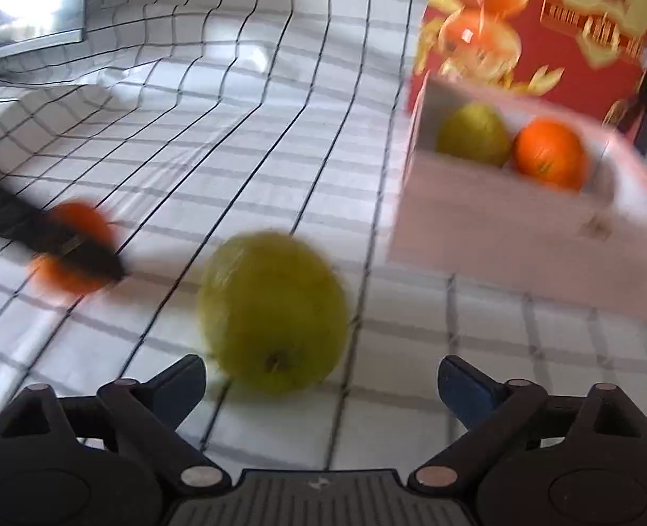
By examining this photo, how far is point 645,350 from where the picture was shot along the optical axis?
0.180 m

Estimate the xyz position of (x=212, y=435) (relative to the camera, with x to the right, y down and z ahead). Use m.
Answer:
(-0.042, 0.066, 0.138)

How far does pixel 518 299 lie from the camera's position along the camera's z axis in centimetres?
20.8

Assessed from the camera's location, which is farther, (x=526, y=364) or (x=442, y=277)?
(x=442, y=277)

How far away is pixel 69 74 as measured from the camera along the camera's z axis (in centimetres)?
44.0

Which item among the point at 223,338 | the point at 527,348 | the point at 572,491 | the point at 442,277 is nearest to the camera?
the point at 572,491

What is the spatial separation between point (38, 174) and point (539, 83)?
46.0 centimetres

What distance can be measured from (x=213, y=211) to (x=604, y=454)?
0.241m

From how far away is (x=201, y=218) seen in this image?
241 millimetres

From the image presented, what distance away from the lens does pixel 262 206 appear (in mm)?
256

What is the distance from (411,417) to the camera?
0.151 metres

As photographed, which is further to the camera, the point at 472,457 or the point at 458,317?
the point at 458,317

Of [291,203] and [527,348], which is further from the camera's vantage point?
[291,203]

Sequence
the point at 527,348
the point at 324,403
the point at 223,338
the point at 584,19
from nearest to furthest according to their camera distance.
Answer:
the point at 223,338 < the point at 324,403 < the point at 527,348 < the point at 584,19

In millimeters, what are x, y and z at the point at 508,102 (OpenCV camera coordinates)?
(167, -145, 311)

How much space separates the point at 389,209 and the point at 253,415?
0.167 m

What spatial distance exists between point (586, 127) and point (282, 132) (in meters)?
0.290

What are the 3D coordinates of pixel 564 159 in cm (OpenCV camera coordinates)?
(18.3, -7.8, 25.4)

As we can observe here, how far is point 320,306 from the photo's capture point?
0.114 m

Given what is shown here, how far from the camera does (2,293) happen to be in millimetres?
176

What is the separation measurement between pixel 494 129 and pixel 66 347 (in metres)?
0.312

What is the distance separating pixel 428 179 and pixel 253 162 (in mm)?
161

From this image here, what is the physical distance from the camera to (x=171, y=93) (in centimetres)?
39.4
